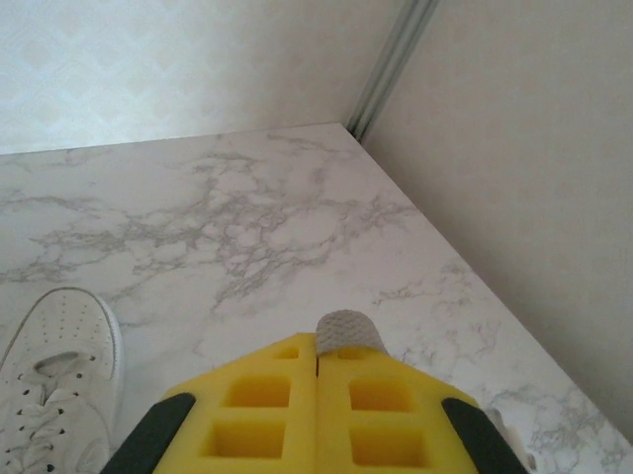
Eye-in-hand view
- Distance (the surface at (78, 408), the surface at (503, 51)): 62.9 cm
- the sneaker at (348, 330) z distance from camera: 8.1 cm
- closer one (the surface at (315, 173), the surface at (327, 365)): the surface at (327, 365)
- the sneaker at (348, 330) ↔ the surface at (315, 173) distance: 54.4 cm
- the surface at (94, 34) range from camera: 39.3 cm
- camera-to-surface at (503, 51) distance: 53.8 cm
